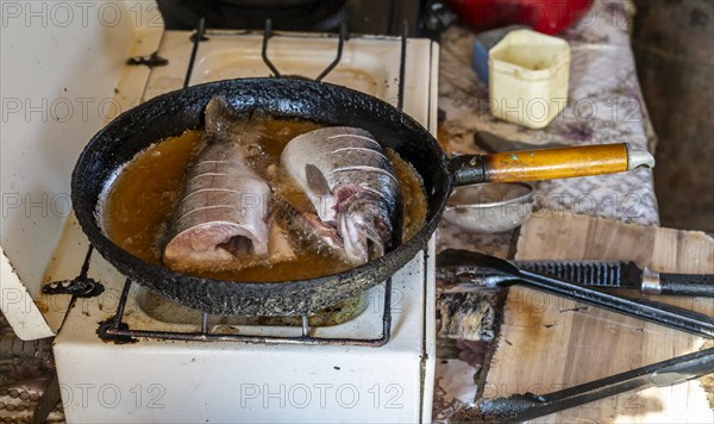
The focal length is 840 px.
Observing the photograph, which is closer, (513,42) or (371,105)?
(371,105)

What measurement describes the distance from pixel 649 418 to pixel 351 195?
54 centimetres

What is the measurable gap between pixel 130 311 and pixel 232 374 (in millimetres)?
169

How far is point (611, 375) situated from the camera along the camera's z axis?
124cm

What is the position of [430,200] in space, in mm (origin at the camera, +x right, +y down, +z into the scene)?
(103, -16, 1184)

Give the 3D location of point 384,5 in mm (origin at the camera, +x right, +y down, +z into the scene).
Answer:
(56, -412, 1682)

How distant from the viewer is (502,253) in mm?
1451

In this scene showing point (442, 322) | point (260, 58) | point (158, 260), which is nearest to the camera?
point (158, 260)

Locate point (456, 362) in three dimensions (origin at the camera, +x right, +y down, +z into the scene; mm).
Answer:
(153, 232, 1302)

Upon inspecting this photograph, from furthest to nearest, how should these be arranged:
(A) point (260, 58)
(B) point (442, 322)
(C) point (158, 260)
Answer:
(A) point (260, 58) > (B) point (442, 322) > (C) point (158, 260)

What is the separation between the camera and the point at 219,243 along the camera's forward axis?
1.09m

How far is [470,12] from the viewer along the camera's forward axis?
189 centimetres

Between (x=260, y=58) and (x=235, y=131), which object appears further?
(x=260, y=58)

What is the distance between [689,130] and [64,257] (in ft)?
5.80

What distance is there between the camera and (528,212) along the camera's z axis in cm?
142

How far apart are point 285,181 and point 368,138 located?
0.13 meters

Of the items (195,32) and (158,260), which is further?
(195,32)

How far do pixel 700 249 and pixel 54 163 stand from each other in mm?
1057

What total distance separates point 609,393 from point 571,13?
978 mm

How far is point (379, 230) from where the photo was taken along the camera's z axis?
3.54 ft

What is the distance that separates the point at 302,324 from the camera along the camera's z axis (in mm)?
1105

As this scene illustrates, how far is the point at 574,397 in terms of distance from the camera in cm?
119

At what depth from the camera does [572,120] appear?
1695 mm
